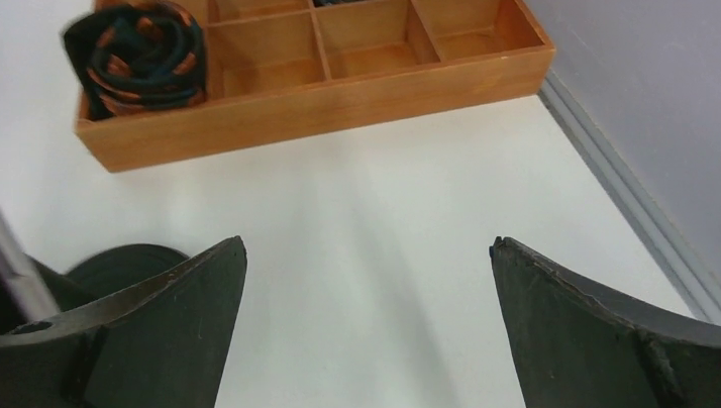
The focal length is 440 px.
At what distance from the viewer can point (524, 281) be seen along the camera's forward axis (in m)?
0.12

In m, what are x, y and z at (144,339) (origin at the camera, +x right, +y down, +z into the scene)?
(-0.042, 0.026, 0.086)

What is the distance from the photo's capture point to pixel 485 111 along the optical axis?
0.35 metres

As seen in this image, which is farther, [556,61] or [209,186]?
[556,61]

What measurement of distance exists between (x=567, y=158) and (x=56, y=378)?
1.105 feet

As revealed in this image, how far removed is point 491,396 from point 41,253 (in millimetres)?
300

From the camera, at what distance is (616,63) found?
0.35m

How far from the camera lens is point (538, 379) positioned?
0.356ft

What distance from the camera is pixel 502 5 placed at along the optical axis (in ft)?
1.22

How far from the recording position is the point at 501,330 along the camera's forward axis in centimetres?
26.4

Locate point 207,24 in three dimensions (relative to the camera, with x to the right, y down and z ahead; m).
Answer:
(-0.118, -0.139, 0.338)

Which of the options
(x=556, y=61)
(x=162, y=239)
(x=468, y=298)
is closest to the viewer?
(x=468, y=298)

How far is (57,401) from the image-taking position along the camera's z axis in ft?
0.21

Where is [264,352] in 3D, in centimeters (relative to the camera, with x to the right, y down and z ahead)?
(-5.6, 8.8, 26.0)

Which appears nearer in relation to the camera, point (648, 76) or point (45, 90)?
point (648, 76)

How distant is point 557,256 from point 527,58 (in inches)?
5.84

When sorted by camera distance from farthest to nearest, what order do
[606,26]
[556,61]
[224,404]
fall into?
[556,61] → [606,26] → [224,404]

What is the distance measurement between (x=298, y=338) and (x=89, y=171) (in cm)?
20.8

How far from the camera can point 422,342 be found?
0.26 meters

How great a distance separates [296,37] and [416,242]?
0.20 meters

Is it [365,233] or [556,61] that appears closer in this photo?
[365,233]

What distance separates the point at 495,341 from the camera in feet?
0.85

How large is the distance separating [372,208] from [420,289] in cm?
6.7
